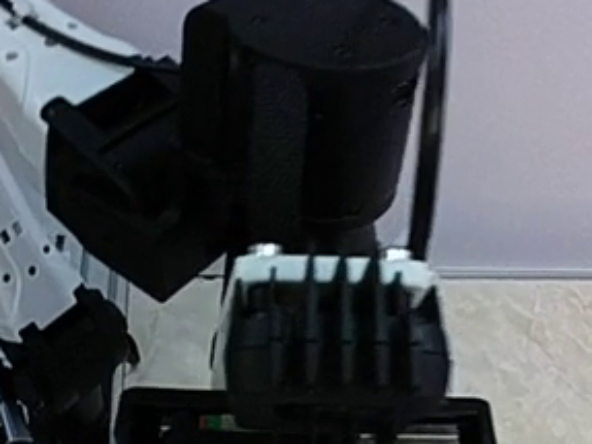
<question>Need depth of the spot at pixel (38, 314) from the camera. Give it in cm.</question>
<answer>43.5cm.</answer>
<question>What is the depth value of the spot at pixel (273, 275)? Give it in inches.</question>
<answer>4.3in.</answer>
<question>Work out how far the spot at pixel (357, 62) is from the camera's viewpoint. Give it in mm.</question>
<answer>182mm.</answer>
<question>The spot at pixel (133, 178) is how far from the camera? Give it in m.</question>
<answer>0.254m.</answer>
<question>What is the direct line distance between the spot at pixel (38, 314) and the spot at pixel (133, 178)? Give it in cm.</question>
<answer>22.4cm.</answer>
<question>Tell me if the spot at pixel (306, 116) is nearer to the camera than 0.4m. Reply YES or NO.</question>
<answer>YES.</answer>
